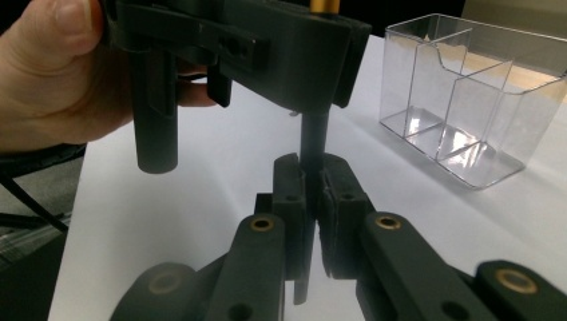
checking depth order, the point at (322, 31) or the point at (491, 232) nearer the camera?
the point at (322, 31)
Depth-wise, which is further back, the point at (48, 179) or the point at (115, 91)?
the point at (48, 179)
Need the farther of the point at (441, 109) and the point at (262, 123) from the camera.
the point at (262, 123)
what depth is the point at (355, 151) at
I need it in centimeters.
around 28.4 cm
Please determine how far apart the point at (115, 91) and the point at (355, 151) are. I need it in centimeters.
around 20.6 cm
